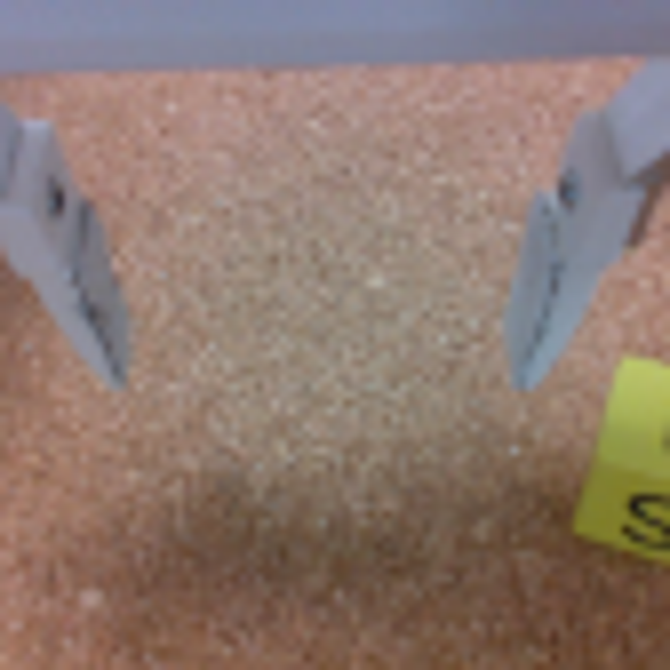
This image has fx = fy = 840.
<question>Please report the distance between the lens and pixel <474, 554>. Use cm.</question>
<answer>21.7 centimetres</answer>
<question>Please determine how far apart pixel <91, 394> and pixel <139, 171> are. Use cm.</question>
<answer>10.8 centimetres</answer>
<question>how far pixel <147, 219> from pixel <474, 554>
Use cm.</question>
<answer>17.1 centimetres</answer>
<question>Estimate depth: pixel <91, 394>. Use cm.</question>
<answer>25.5 centimetres</answer>
<question>Using depth, how far is pixel <35, 331> from pixel <283, 514>, in cm?</question>
<answer>10.7 centimetres</answer>
